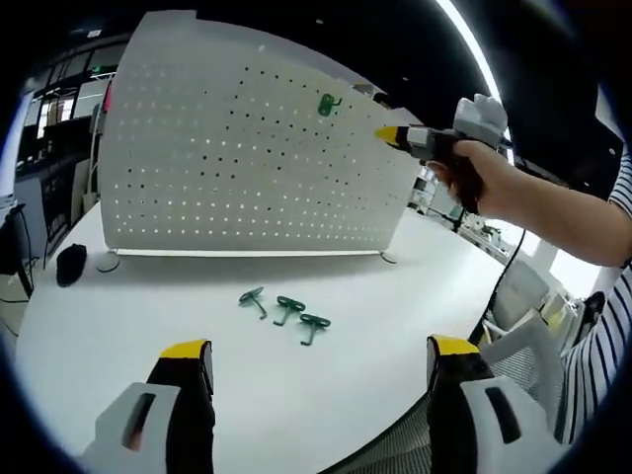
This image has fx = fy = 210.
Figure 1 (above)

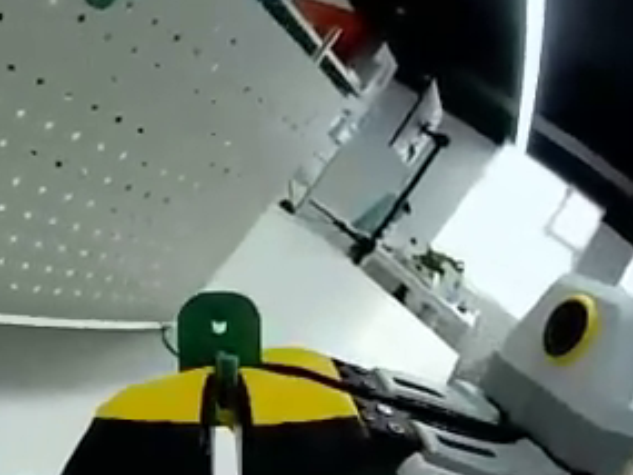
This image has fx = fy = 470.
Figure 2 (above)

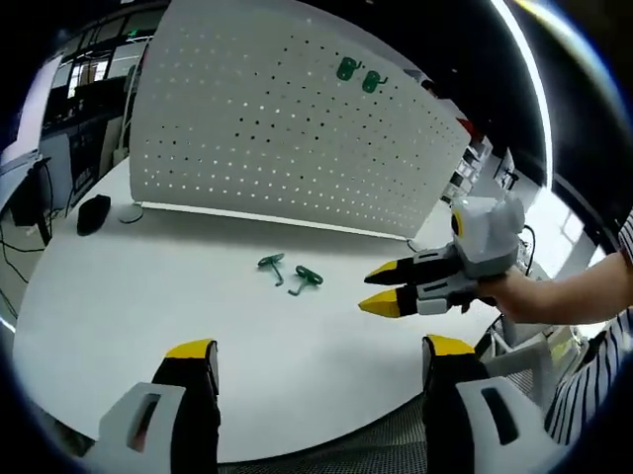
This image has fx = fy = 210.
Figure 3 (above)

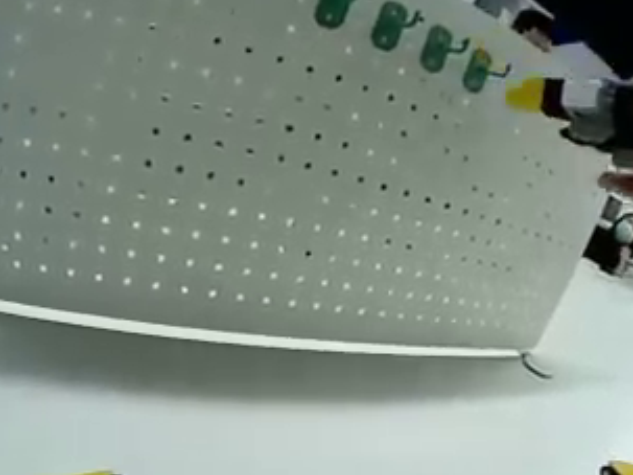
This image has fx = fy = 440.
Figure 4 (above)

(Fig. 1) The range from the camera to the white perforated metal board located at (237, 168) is 30.6 cm.
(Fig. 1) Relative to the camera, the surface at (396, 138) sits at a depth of 25.6 cm.
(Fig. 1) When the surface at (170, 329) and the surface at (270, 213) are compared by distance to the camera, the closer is the surface at (170, 329).
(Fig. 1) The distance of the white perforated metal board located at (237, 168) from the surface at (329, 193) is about 19.1 cm.
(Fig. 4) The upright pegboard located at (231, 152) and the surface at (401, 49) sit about 16.8 cm from each other.
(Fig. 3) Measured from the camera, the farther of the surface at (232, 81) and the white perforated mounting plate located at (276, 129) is the white perforated mounting plate located at (276, 129).
